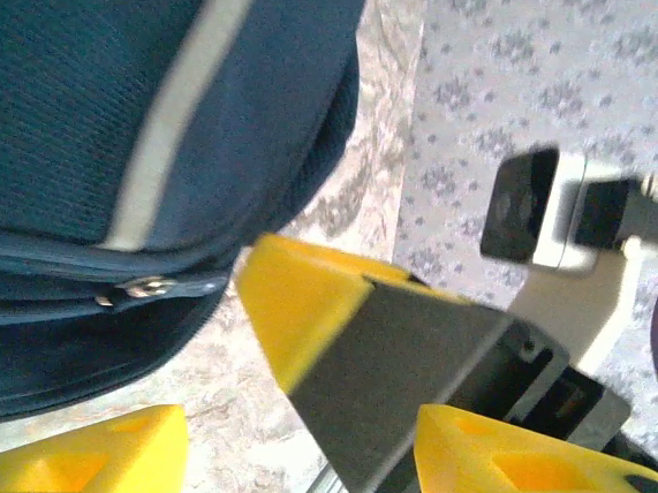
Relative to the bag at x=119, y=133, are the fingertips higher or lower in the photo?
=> In the photo, the fingertips appear lower than the bag at x=119, y=133.
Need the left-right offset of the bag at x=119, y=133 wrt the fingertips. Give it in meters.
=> Close to 0.041 m left.
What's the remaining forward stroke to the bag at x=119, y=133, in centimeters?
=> Approximately 3.4 cm.
